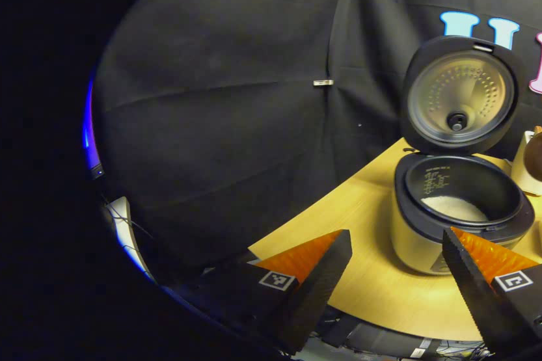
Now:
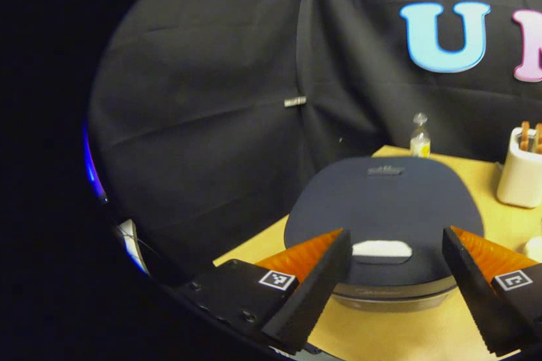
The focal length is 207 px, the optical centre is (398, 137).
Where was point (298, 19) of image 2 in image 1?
[336, 4]
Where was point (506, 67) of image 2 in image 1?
[523, 80]
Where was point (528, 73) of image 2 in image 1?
[540, 87]
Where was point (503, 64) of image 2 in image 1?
[522, 76]
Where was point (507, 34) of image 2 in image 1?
[529, 52]
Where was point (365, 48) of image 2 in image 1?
[402, 43]
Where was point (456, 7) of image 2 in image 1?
[491, 21]
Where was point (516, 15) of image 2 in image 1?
[539, 36]
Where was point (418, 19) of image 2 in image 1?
[456, 26]
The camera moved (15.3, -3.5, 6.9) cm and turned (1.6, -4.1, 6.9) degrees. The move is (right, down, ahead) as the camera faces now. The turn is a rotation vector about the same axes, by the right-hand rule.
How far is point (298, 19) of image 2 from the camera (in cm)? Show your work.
In image 1: (336, 4)
Lens distortion: too large to triangulate
Depth ≈ 76.6 cm
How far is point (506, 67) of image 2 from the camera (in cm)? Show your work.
In image 1: (523, 80)
Lens distortion: too large to triangulate
Depth ≈ 61.5 cm
